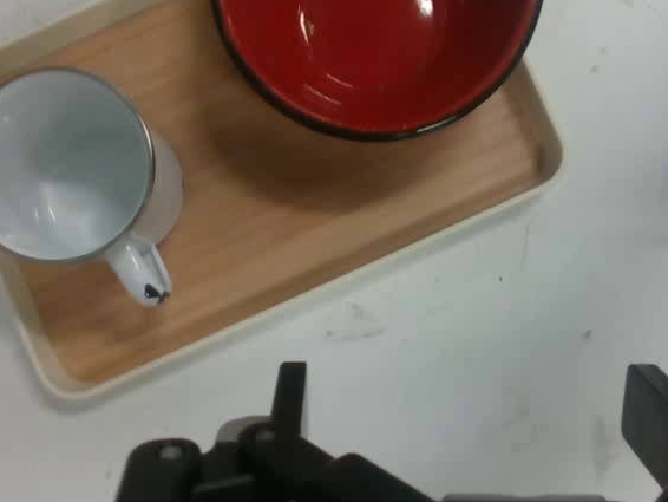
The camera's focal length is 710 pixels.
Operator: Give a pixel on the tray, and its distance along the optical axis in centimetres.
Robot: x=318, y=229, 39.7 cm
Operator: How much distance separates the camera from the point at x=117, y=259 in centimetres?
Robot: 33.8 cm
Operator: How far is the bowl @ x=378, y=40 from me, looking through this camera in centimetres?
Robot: 39.9 cm
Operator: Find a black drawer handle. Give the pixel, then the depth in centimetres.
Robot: I can't see the black drawer handle here.
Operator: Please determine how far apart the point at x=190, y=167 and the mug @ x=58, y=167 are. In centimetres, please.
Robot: 8.4 cm
